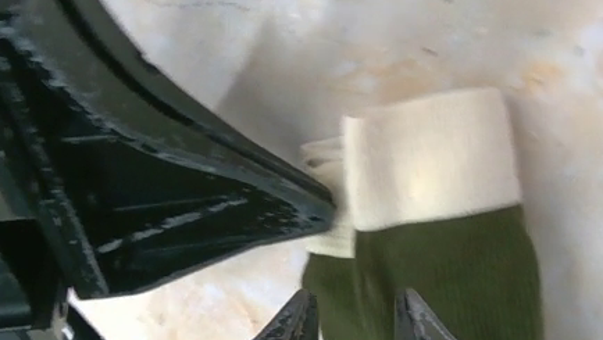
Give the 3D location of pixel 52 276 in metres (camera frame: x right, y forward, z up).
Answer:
(-0.073, 0.184, -0.032)

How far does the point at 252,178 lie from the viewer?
190 mm

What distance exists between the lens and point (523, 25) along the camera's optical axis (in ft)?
0.650

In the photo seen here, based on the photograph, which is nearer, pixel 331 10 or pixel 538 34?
pixel 538 34

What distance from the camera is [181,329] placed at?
26.8 centimetres

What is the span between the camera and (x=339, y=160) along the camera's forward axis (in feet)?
0.723

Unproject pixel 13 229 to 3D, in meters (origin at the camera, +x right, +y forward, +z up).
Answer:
(-0.076, 0.168, -0.016)

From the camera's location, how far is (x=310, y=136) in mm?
235

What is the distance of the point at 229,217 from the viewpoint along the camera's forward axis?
0.201 m

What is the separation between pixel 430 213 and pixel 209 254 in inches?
3.03

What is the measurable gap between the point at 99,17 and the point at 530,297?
148mm

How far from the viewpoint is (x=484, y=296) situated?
6.88 inches

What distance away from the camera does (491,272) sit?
0.574 ft

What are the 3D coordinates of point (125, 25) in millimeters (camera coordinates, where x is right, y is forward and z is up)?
(-73, 271, 61)

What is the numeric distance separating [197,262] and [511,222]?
103 millimetres

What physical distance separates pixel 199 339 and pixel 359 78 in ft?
0.434

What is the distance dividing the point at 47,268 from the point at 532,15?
172 mm

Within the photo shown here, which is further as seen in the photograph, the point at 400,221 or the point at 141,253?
the point at 141,253

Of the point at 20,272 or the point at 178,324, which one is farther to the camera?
the point at 178,324

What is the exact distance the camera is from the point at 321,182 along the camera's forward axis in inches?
8.64

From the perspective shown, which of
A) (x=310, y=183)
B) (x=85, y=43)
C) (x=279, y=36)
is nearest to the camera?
(x=85, y=43)

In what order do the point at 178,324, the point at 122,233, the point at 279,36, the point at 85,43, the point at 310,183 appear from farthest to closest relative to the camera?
the point at 178,324 > the point at 279,36 > the point at 310,183 > the point at 122,233 > the point at 85,43
